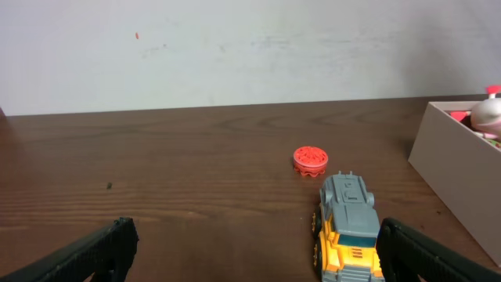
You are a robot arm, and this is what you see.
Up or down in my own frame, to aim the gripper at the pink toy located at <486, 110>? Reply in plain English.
For pointing at the pink toy located at <486, 110>, the required vertical shift in the tool frame is down.
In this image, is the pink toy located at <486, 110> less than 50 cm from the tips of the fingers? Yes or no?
yes
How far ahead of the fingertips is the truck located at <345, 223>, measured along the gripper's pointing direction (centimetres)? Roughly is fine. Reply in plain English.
Looking down the gripper's axis, the fingertips are behind the truck located at <345, 223> by 10 cm.
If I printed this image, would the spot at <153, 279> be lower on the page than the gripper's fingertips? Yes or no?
Yes.
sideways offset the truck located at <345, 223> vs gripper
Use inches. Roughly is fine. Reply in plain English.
The side-to-side move that centers the gripper on the truck located at <345, 223> is 3 in right.
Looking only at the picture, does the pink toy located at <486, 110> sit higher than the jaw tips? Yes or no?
Yes.
